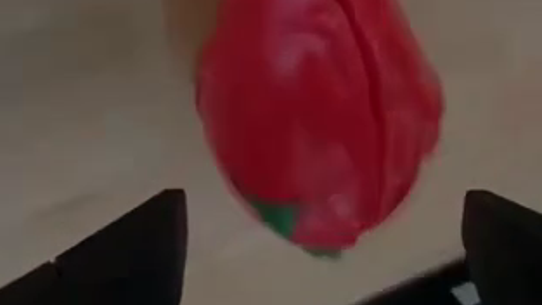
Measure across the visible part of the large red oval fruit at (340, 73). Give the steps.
Physical span ≈ 4.1 cm
Edges: (210, 143), (412, 36)
Span in pixels = √((412 − 210)² + (143 − 36)²) = 229 px
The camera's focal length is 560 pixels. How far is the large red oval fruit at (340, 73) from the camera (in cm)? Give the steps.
Depth = focal length × physical span / span in pixels = 560 × 4.1 / 229 = 10.0 cm
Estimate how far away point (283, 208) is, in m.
0.10
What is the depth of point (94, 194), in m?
0.15
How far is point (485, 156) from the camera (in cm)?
18.7
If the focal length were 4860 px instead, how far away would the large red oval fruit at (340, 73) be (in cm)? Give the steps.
Depth = focal length × physical span / span in pixels = 4860 × 4.1 / 229 = 87.0 cm
